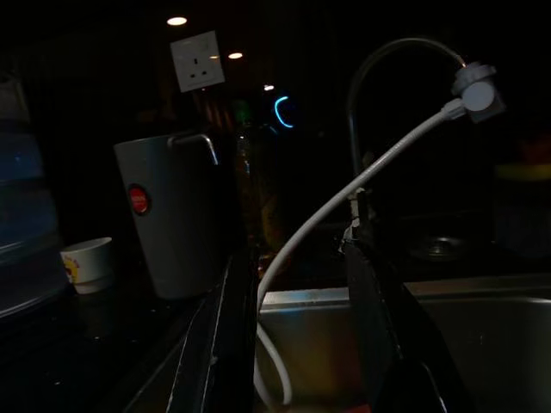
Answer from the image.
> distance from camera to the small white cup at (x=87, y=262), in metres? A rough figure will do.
Around 0.60 metres
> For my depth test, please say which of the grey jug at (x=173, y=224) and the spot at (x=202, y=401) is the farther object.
The grey jug at (x=173, y=224)
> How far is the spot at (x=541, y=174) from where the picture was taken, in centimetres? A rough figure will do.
Around 44 centimetres
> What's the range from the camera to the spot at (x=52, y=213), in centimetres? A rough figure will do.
Around 64 centimetres
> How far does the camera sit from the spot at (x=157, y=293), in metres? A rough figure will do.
Around 0.55 metres
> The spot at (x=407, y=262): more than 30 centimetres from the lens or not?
Yes
